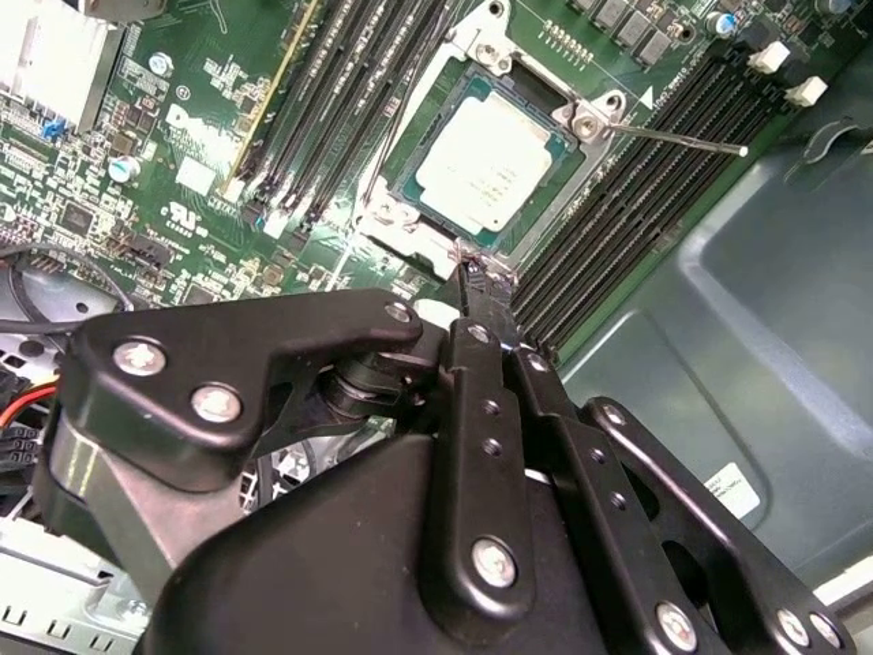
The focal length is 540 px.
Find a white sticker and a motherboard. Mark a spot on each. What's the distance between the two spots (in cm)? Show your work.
White sticker: at (729, 485), depth ≈ 15.8 cm
Motherboard: at (223, 149), depth ≈ 21.4 cm
Difference across the image ≈ 20.7 cm
Depth difference = 21.4 − 15.8 = 5.6 cm
Straight-line distance = √(difference across the image² + depth difference²) = √(20.7² + 5.6²) = 21.4 cm
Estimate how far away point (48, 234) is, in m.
0.23
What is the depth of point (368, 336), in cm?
10.6
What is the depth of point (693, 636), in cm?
6.6
